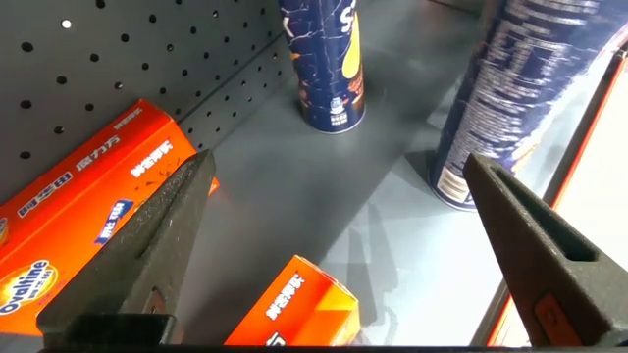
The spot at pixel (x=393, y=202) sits 29.1 centimeters from the camera.
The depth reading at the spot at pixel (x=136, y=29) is 23.2 centimeters.
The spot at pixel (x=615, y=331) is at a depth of 6.1 centimeters.
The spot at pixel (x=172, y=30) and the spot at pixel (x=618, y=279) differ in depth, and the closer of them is the spot at pixel (x=618, y=279).
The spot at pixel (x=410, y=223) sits 27.9 centimeters from the camera.
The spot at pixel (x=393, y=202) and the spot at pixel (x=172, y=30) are 23.8 centimeters apart.
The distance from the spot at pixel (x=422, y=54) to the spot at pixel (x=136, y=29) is 31.0 centimeters.
